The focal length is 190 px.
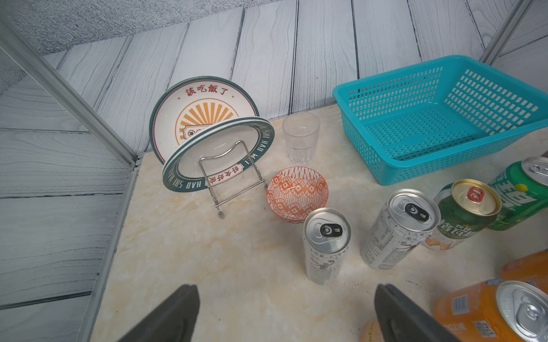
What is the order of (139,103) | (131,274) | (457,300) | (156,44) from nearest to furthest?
(457,300)
(131,274)
(156,44)
(139,103)

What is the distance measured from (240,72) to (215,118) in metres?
0.198

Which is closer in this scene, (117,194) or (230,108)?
(230,108)

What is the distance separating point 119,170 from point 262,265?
0.475 meters

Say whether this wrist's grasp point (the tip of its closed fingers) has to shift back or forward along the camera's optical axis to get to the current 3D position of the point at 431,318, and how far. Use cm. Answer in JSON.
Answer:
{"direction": "back", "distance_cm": 2.6}

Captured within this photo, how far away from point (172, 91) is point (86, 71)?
289 millimetres

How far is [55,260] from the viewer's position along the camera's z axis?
1.107ft

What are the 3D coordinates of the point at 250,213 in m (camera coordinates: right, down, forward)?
(-0.063, 0.064, 0.399)

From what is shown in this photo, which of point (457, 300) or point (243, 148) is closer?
point (457, 300)

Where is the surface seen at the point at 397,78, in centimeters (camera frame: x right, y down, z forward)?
(27.8, -23.0, 45.8)

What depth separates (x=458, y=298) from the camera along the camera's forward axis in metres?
0.230

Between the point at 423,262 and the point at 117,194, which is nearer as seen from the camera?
the point at 423,262

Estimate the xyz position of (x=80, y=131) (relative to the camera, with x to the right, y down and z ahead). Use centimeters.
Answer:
(-46.5, -10.8, 44.3)

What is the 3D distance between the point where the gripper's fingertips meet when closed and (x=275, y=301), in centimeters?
24.6

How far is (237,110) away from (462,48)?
2.348 ft

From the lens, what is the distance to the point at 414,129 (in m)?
0.483

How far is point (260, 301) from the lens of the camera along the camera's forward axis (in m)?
0.307

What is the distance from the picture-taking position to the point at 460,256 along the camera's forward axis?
0.313m

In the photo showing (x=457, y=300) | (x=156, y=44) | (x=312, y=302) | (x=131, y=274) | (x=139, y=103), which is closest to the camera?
(x=457, y=300)

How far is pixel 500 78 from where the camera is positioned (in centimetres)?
39.5

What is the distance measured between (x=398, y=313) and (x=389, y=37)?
2.112 feet

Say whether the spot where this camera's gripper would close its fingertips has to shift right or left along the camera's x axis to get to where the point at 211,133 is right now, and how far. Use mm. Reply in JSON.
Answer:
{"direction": "left", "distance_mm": 87}

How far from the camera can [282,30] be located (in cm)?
44.8

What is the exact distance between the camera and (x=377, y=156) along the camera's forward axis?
32.4 centimetres

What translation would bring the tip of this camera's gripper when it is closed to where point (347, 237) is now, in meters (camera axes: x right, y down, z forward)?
(0.072, 0.007, 0.114)

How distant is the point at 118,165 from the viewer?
1.710 ft

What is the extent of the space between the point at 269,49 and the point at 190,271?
492mm
